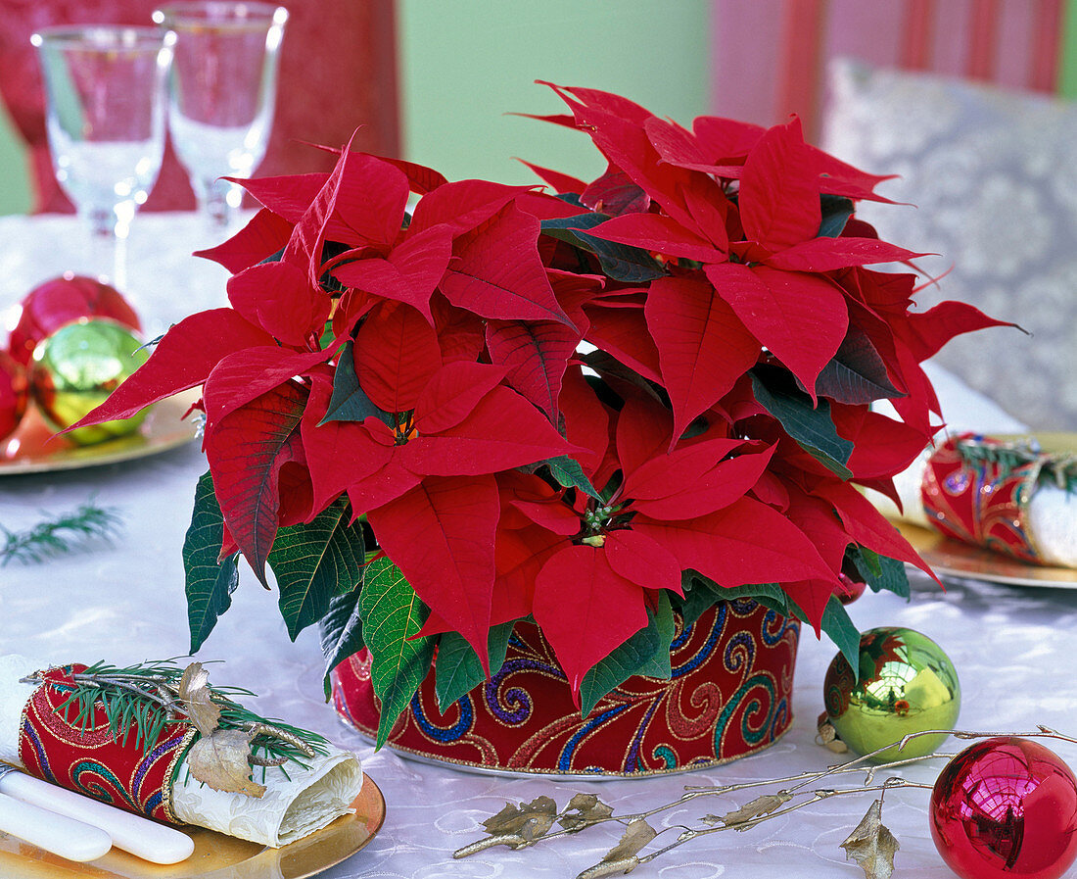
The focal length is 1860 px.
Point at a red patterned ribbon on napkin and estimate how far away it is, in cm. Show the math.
Position in the image: (98, 752)
Edges: (23, 713), (169, 789)
Apparent size = sqrt((169 - 23)^2 + (789 - 713)^2) = 165 px
True size ≈ 5.9 cm
Depth = focal length * true size / apparent size = 1860 * 5.9 / 165 = 66.5 cm
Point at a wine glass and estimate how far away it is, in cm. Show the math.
Position in the image: (106, 126)
Edges: (101, 24), (117, 286)
Apparent size = sqrt((117 - 101)^2 + (286 - 24)^2) = 262 px
True size ≈ 18.7 cm
Depth = focal length * true size / apparent size = 1860 * 18.7 / 262 = 132.8 cm
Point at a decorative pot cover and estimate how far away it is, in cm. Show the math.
Position in the image: (623, 722)
Edges: (342, 716), (790, 684)
Apparent size = sqrt((790 - 342)^2 + (716 - 684)^2) = 449 px
True size ≈ 17.8 cm
Depth = focal length * true size / apparent size = 1860 * 17.8 / 449 = 73.7 cm
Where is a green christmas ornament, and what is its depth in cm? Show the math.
Position in the image: (893, 694)
Edges: (830, 722), (952, 665)
Apparent size = sqrt((952 - 830)^2 + (722 - 665)^2) = 135 px
True size ≈ 5.5 cm
Depth = focal length * true size / apparent size = 1860 * 5.5 / 135 = 75.8 cm
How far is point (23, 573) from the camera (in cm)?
93.2
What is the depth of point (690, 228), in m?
0.70
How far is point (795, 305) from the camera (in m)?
0.67
